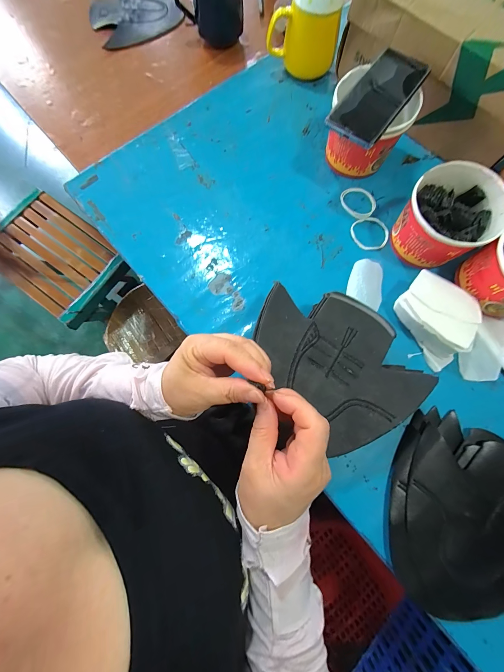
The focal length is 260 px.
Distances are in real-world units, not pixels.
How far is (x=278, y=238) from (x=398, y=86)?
23.9cm

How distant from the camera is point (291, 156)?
17.70 inches

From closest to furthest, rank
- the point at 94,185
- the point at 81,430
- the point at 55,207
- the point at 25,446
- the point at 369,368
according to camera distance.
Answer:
1. the point at 25,446
2. the point at 81,430
3. the point at 369,368
4. the point at 94,185
5. the point at 55,207

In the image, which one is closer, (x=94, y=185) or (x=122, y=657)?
(x=122, y=657)

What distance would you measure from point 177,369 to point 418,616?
0.833m

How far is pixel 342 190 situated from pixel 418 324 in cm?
25.0

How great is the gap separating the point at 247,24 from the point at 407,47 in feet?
1.142

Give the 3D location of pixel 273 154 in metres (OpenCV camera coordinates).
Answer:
(0.036, -0.314, 0.450)

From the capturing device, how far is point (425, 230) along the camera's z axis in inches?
12.79

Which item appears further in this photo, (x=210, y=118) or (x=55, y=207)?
(x=55, y=207)

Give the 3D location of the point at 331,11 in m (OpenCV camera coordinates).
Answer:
(0.125, -0.511, 0.410)

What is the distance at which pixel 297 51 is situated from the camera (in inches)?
17.96

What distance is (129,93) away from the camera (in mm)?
513

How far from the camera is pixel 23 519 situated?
6.10 inches

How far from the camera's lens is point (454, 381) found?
1.151 ft

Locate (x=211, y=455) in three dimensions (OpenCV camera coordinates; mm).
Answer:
(-63, 185, 403)

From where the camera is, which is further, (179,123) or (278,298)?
(179,123)

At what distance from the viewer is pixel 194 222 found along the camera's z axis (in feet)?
1.344

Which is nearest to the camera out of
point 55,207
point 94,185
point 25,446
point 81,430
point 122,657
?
point 122,657

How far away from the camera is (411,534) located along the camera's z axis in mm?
296

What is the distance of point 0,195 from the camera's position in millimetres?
1629

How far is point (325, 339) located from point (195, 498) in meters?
0.206

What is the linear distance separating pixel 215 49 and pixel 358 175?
16.22 inches
